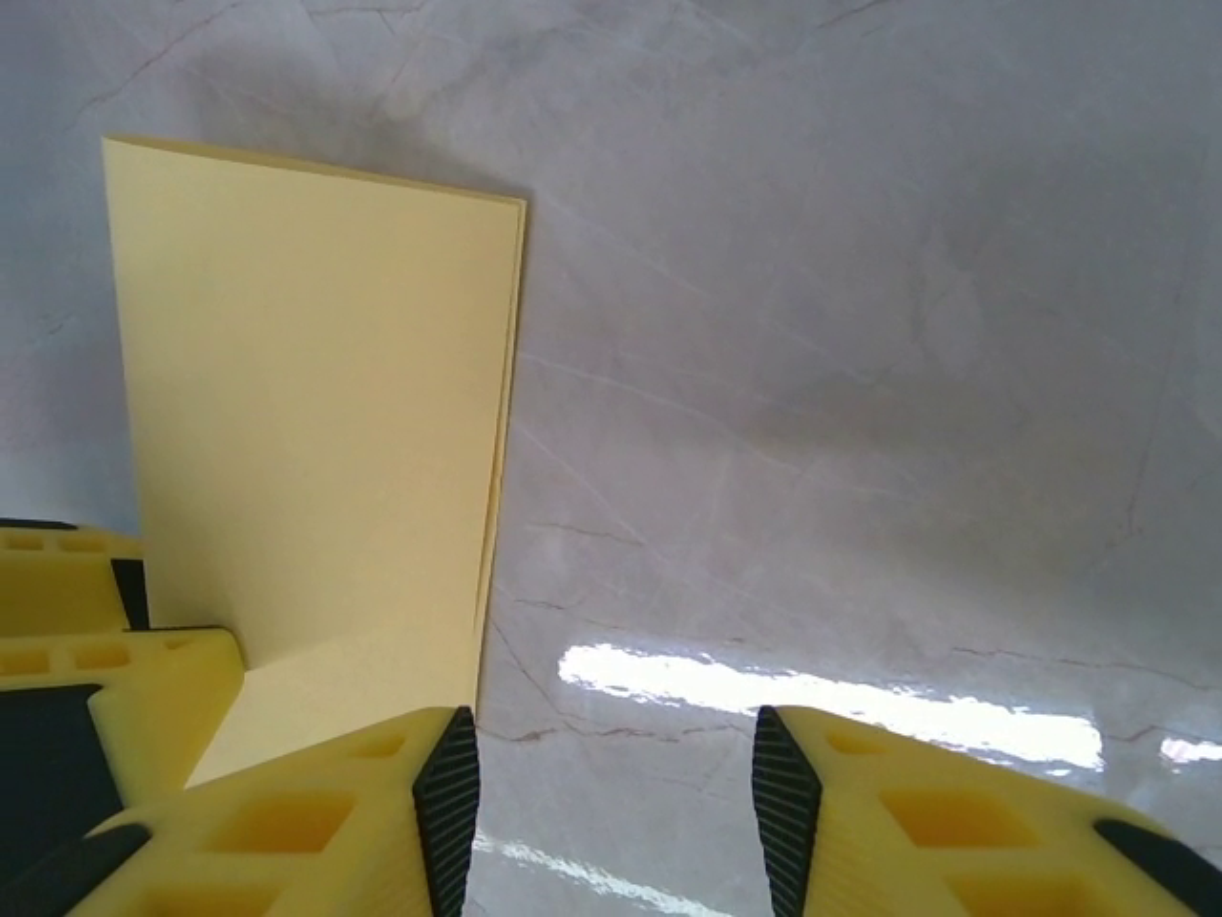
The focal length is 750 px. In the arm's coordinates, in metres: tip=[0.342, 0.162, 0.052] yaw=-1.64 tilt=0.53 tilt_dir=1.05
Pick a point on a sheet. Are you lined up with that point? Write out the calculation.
Sheet: at (316, 402)
Going straight down, the gripper lands at: (727, 614)
Error right in the image ≈ -0.085 m
Error up in the image ≈ 0.032 m
Image right, in the arm's axes = (cos(yaw), sin(yaw)) = (cos(-1.64), sin(-1.64)) = (-0.069, -0.998)
Image up, in the arm's axes = (-sin(yaw), cos(yaw)) = (0.998, -0.069)
Move = error right × image right + error up × image up = -0.085 × (-0.069, -0.998) + 0.032 × (0.998, -0.069) = (0.038, 0.083) m
New position = tip + move = (0.342, 0.162) + (0.038, 0.083) = (0.380, 0.245) m
Length of the move = √(0.038² + 0.083²) = 0.091 m
Lined up (within 0.02 m)? 0.091 ≥ 0.02, so no
